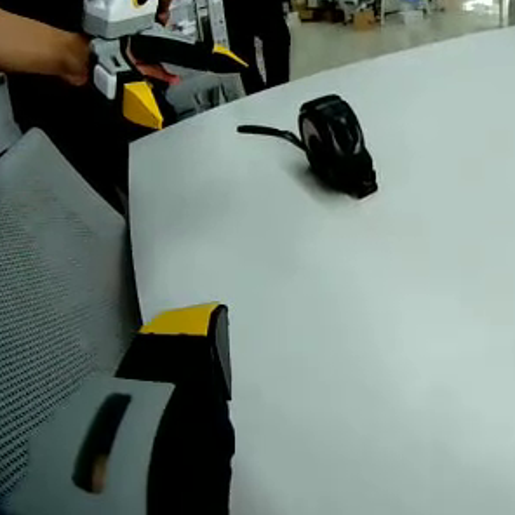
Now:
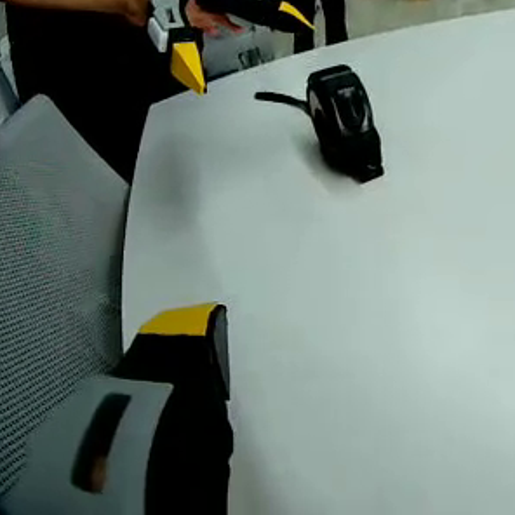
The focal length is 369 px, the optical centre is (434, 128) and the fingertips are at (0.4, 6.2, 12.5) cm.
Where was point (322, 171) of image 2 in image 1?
[318, 192]
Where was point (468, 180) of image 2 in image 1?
[454, 189]
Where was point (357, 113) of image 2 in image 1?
[352, 137]
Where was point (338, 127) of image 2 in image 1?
[335, 150]
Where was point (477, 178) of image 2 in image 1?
[462, 187]
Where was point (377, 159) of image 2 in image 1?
[371, 176]
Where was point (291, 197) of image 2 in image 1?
[287, 218]
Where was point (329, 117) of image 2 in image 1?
[326, 141]
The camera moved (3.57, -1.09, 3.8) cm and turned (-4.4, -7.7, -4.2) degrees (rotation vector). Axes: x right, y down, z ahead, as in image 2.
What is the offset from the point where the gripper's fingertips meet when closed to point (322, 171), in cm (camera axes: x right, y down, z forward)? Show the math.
Match in image 1: (318, 192)
Lens distortion: small
Without the rotation = (318, 192) rotated by (4.4, 7.7, 4.2) degrees = (368, 155)
Shift in x = 368 − 322 = 46 px
Pixels from centre = 368 − 434 = -66 px
Depth = (focal length × move right − pixels from centre × move ahead) ÷ shift = (369 × 3.57 − (-66) × 3.8) ÷ 46 = (1317.33 − (-250.8)) ÷ 46 = 1568.13 ÷ 46 = 34.1 cm
Right of the camera ≈ -10.8 cm
Down from the camera ≈ 4.1 cm
Offset = (right, down, depth) − fingertips = (-10.8, 4.1, 34.1) − (0.4, 6.2, 12.5) = (-11.2, -2.1, 21.6) cm
Between the fingers? no
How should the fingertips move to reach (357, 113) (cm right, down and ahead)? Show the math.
Match in image 1: (352, 137)
Lens distortion: small
Without the rotation = (352, 137) rotated by (4.4, 7.7, 4.2) degrees = (403, 105)
Shift in x = 403 − 357 = 46 px
Pixels from centre = 403 − 434 = -31 px
Depth = (focal length × move right − pixels from centre × move ahead) ÷ shift = (369 × 3.57 − (-31) × 3.8) ÷ 46 = (1317.33 − (-117.8)) ÷ 46 = 1435.13 ÷ 46 = 31.2 cm
Right of the camera ≈ -6.7 cm
Down from the camera ≈ -1.3 cm
Offset = (right, down, depth) − fingertips = (-6.7, -1.3, 31.2) − (0.4, 6.2, 12.5) = (-7.1, -7.5, 18.7) cm
Between the fingers? no
